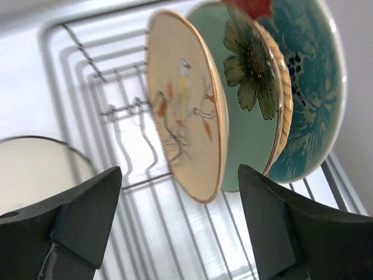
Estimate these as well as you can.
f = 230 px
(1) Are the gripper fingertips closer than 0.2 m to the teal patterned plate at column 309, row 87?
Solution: Yes
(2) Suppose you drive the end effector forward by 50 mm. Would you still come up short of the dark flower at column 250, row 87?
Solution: Yes
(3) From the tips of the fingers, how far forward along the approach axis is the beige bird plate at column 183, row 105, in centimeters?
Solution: 10.1 cm.
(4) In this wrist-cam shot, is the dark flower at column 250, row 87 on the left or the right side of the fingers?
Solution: The answer is right.
